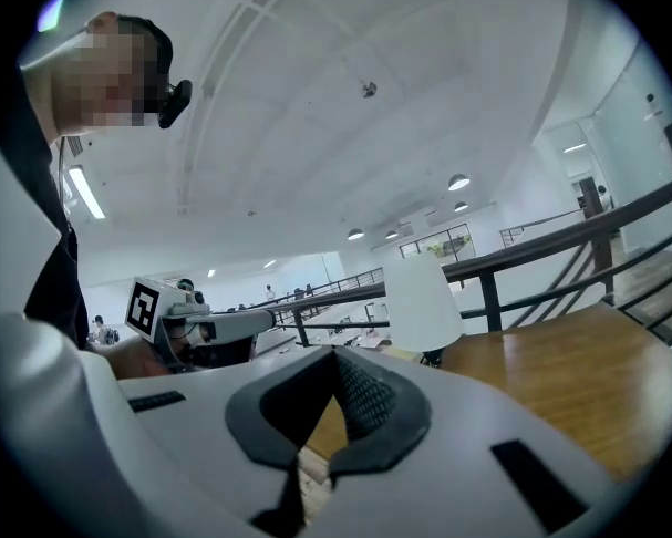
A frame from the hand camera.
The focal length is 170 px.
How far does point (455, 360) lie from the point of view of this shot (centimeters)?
About 44.5 cm.
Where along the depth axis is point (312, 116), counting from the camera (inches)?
I'd estimate 80.9 in.
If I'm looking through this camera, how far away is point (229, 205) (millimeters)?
Approximately 3398 mm.
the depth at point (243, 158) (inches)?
The camera is 95.1 in from point (243, 158).
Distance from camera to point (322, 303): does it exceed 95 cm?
Yes
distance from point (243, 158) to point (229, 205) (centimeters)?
It's about 137.0 cm.
